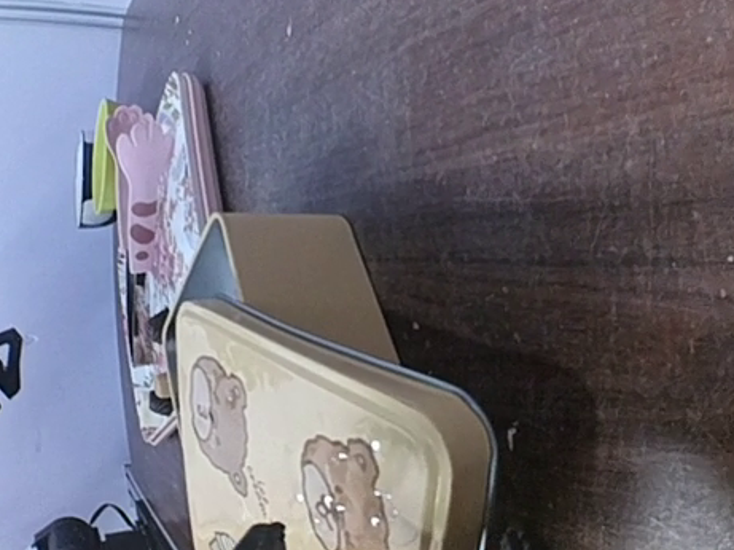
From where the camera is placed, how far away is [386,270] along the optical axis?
0.185 meters

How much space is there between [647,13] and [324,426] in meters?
0.116

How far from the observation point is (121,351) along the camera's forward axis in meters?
0.762

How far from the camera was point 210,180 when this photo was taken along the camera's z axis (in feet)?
1.025

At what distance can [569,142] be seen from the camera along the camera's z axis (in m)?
0.121

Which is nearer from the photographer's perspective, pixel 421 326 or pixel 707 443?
pixel 707 443

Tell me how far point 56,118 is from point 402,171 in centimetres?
77.1

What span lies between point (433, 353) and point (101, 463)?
77.5 centimetres

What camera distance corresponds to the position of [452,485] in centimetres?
8.7

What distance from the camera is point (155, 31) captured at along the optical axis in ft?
1.670

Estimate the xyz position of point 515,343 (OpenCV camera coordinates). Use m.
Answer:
(0.039, 0.018, 0.139)

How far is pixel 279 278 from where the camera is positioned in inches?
6.68

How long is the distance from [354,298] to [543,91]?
0.091 meters

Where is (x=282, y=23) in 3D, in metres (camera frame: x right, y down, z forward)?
(-0.042, -0.124, 0.246)

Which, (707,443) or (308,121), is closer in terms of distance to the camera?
(707,443)

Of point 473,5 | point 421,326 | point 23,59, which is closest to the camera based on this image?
point 473,5

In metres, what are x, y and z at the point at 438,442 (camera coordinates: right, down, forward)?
(0.012, 0.029, 0.089)

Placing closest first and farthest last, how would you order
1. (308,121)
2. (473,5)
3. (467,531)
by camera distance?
1. (467,531)
2. (473,5)
3. (308,121)

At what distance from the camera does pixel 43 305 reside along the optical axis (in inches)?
28.01

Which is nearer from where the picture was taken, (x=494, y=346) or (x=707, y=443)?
(x=707, y=443)

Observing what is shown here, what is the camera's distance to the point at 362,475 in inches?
4.12

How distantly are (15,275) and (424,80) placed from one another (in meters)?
0.758

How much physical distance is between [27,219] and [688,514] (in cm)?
85.0
